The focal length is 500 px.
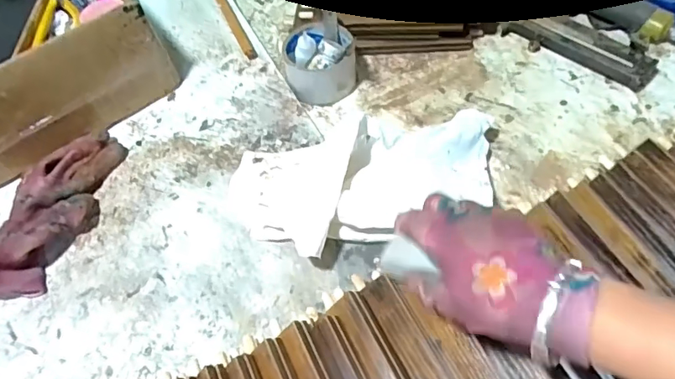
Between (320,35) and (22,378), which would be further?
(320,35)

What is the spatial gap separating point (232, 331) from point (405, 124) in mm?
297

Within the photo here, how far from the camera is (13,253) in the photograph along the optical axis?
1.474 feet

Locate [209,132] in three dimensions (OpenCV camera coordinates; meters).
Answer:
(-0.144, -0.065, 0.562)

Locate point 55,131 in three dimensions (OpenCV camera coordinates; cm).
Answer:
(-30.3, -6.3, 53.6)

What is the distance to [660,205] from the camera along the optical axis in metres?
0.430

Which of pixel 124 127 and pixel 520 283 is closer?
pixel 520 283

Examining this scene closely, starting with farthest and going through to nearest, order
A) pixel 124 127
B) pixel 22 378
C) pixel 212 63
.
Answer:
pixel 212 63 → pixel 124 127 → pixel 22 378

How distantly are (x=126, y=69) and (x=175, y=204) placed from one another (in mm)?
165

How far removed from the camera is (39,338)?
44.4cm

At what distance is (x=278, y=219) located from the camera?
45.2cm

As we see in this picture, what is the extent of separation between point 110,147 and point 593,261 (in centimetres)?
48.6

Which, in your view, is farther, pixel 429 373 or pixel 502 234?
pixel 429 373

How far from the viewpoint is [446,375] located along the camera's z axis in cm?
35.9

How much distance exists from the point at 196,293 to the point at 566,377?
0.310 metres

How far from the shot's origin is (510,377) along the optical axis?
14.03 inches

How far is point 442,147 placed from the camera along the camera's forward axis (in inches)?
19.50

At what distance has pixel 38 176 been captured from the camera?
501 mm

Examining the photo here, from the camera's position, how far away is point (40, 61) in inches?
18.81

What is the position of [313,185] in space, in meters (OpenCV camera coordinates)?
(-0.022, -0.003, 0.458)

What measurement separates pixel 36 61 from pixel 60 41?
0.029 metres

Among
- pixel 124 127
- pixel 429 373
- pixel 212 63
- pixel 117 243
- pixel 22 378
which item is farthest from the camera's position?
pixel 212 63

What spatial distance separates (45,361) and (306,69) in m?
0.390
